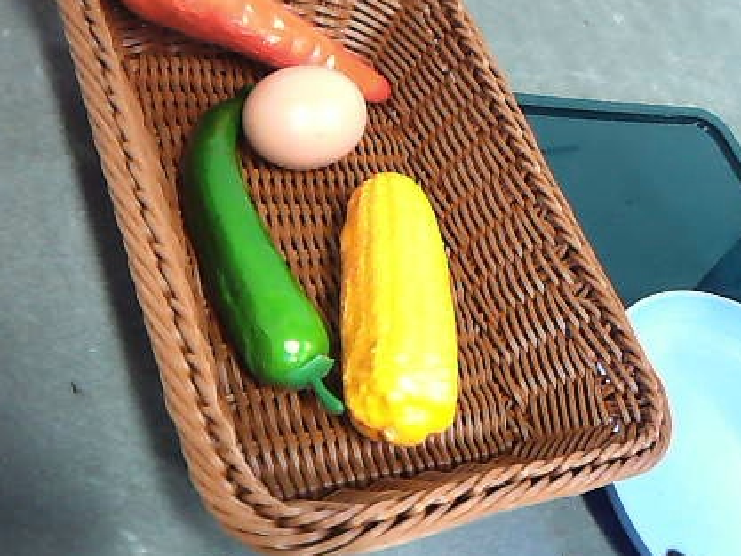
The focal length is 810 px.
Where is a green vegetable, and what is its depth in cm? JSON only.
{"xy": [247, 267], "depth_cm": 30.7}
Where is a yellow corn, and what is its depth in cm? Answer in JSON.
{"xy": [400, 311], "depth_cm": 30.7}
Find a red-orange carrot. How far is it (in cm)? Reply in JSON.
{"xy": [237, 9], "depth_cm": 34.5}
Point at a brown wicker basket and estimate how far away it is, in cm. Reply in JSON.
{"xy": [123, 222], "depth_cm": 26.6}
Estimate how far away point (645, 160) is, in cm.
53.6
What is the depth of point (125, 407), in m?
0.301
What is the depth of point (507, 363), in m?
0.373
